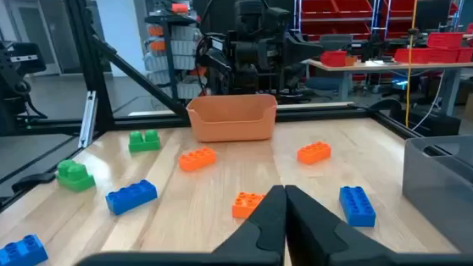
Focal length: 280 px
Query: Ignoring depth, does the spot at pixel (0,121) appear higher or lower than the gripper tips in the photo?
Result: higher
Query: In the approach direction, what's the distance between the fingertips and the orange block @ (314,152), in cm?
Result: 38.5
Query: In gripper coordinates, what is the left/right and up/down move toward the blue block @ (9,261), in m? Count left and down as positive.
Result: [0.267, 0.152]
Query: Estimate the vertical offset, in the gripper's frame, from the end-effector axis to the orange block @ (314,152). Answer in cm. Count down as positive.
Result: 13.0
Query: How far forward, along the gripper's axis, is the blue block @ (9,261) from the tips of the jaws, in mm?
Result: 128
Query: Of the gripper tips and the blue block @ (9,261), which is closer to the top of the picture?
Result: the gripper tips
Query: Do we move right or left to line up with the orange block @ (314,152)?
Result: right
